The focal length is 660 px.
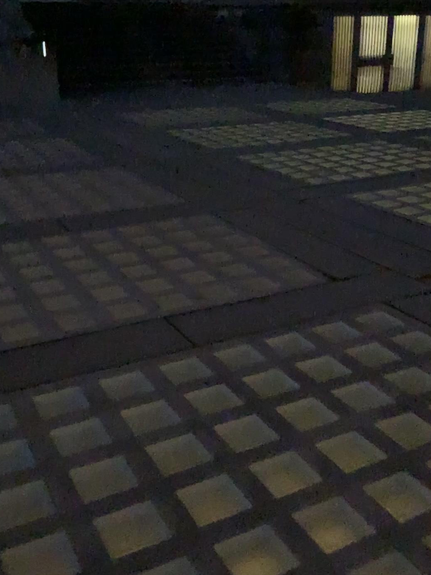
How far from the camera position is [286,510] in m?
2.02

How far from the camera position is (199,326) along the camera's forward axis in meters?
3.27

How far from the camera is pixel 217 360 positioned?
9.67 ft

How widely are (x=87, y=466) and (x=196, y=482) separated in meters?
0.38

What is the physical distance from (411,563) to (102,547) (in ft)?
2.86

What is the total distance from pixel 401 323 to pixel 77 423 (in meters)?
1.67

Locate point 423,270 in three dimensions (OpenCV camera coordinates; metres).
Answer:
(1.25, -0.10, 3.93)

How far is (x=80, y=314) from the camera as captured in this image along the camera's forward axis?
11.3 ft

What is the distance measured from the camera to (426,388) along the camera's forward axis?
2.68 meters

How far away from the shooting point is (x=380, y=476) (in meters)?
2.17

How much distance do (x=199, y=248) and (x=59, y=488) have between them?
2438 millimetres

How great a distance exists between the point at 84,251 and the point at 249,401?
2070mm

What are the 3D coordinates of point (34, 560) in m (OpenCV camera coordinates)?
(-0.51, 0.76, 1.86)

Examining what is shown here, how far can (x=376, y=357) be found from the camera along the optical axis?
9.67ft

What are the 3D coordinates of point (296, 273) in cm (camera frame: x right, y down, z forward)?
(48, -8, 393)

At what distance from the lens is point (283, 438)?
7.83 ft

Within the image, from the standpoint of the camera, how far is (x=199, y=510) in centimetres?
204
